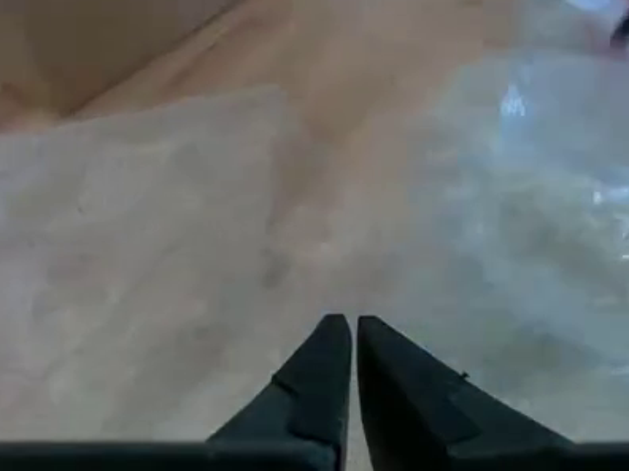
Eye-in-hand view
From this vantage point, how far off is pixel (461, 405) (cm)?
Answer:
Pixel (461, 405) sits about 6.6 centimeters away.
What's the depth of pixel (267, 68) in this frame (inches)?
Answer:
Around 14.1 inches.
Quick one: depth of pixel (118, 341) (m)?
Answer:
Approximately 0.235 meters.
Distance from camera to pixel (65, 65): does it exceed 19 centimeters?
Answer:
Yep
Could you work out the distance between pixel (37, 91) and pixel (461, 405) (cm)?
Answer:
About 33.3 centimeters.
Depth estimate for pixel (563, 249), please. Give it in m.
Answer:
Somewhere near 0.269 meters.
